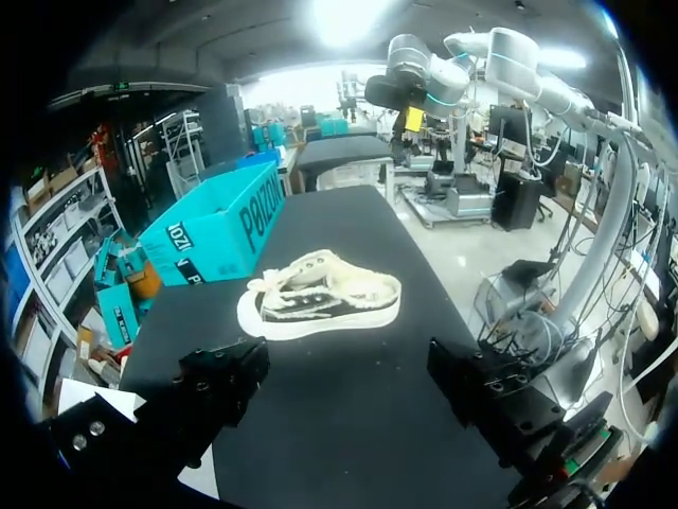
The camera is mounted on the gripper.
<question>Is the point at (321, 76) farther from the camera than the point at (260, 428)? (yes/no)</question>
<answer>Yes.</answer>
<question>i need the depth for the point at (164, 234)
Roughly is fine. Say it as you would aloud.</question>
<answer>Thirty-six centimetres.</answer>
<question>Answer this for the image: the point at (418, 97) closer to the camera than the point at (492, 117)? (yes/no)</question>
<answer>Yes.</answer>
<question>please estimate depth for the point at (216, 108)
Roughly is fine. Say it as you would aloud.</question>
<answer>One hundred twenty-eight centimetres.</answer>
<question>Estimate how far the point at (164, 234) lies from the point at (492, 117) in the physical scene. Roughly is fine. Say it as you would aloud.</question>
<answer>Two hundred sixty-two centimetres.</answer>
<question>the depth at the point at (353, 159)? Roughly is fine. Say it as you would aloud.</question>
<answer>One hundred twenty-six centimetres.</answer>
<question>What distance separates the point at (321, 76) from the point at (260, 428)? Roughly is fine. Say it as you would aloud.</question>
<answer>Four hundred thirty-two centimetres.</answer>
